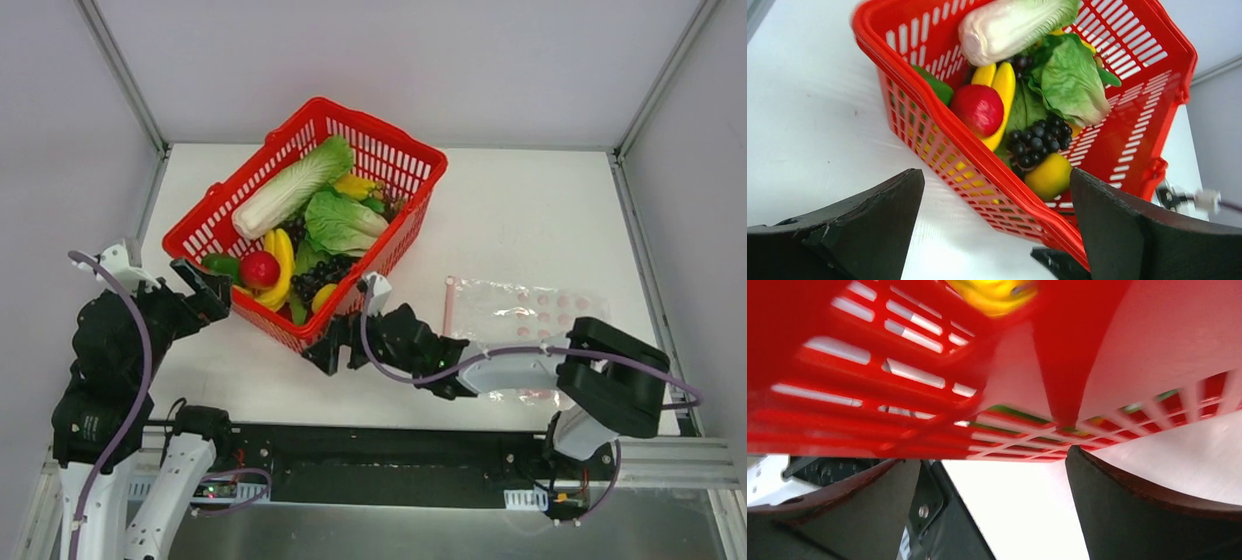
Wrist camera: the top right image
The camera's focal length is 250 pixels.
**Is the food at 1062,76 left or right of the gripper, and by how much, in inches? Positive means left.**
-3.6

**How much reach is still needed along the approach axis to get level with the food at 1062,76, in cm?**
21.9

